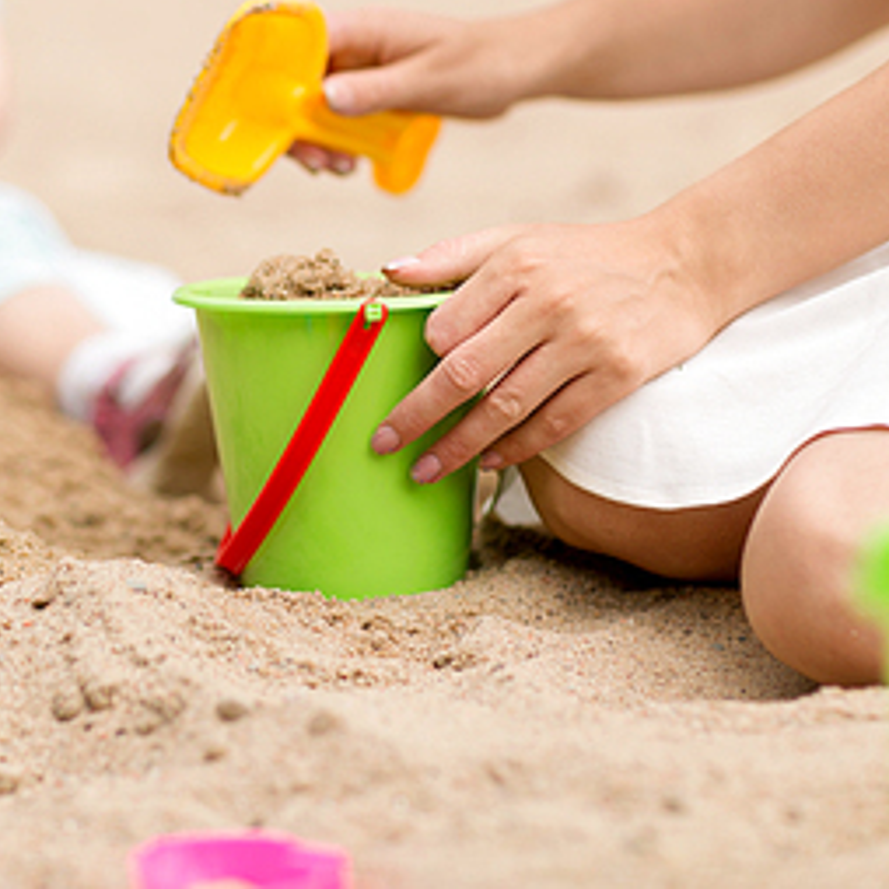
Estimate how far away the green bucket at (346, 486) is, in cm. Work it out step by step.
Endpoints: (332, 300), (332, 598)
True size ≈ 14.0 cm
Apparent size = 598 − 300 = 298 px
Focal length ≈ 3780 px
Depth = focal length × true size / apparent size = 3780 × 14.0 / 298 = 177.6 cm
